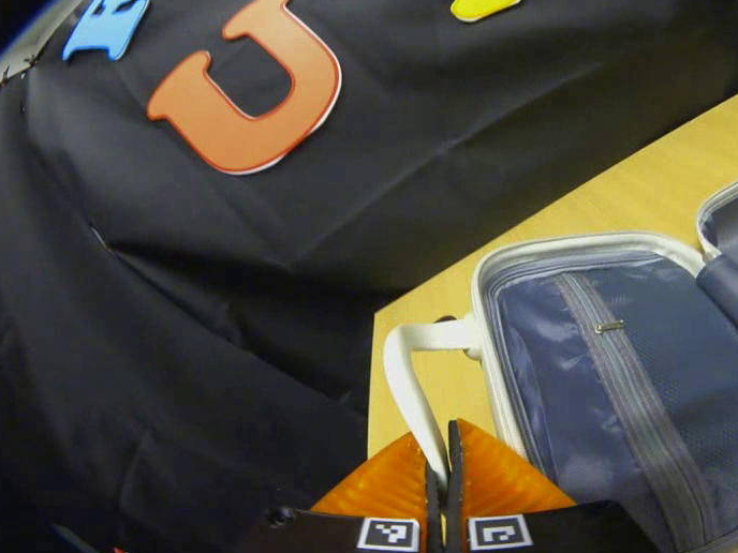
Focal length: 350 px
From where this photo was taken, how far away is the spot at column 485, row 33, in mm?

299 mm

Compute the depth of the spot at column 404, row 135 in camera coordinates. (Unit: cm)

39.8 cm

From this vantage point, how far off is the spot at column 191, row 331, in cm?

51.6 cm

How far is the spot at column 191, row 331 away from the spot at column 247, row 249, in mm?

187 mm

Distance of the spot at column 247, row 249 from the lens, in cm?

51.0 cm

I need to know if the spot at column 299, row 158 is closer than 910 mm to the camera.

yep

